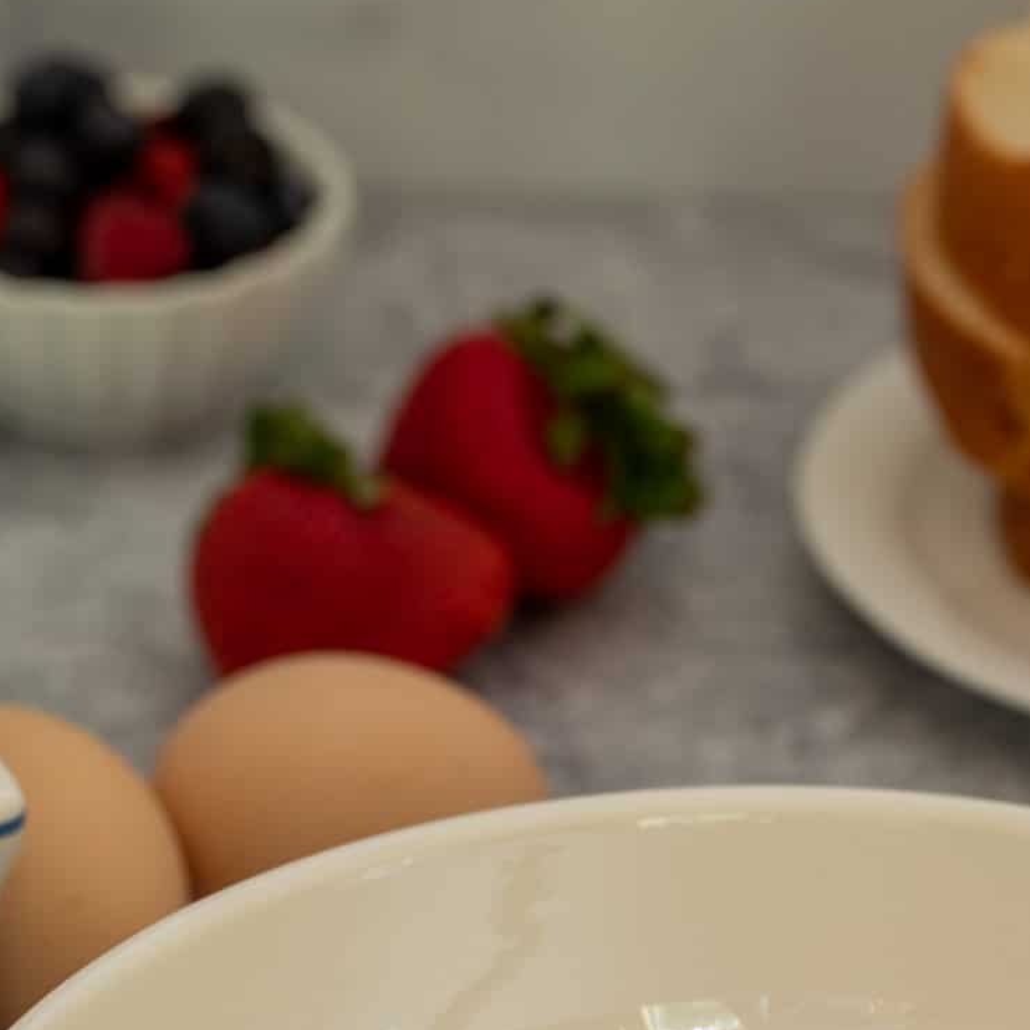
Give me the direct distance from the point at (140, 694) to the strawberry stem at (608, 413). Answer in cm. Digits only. 8.8
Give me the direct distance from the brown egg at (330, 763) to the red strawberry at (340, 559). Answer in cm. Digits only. 7.8
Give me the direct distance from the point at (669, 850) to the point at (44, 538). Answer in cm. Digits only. 22.4
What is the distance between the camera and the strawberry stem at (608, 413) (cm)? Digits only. 67.4
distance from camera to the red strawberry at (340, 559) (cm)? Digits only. 63.7
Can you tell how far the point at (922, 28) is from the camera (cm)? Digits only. 82.9
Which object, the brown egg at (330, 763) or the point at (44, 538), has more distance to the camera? point at (44, 538)
